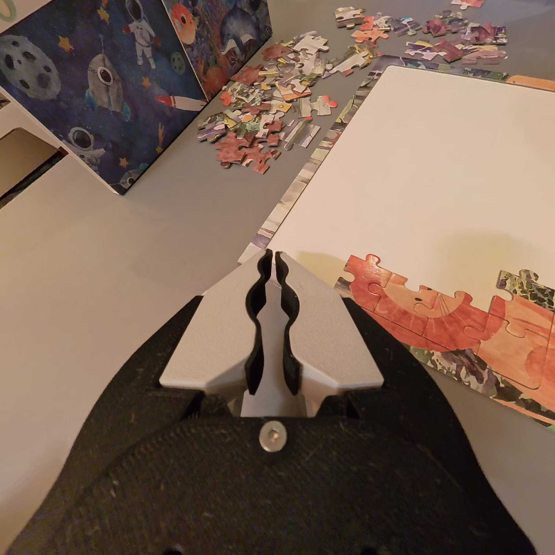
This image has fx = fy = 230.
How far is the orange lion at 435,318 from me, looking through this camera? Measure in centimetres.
15.3 cm
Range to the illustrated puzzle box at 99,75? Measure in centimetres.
18.5 cm
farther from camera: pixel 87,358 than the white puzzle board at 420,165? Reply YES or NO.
NO
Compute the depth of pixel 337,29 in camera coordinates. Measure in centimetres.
30.1 cm
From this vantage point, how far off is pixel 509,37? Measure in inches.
10.0 in
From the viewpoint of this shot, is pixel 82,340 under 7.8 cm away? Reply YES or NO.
NO
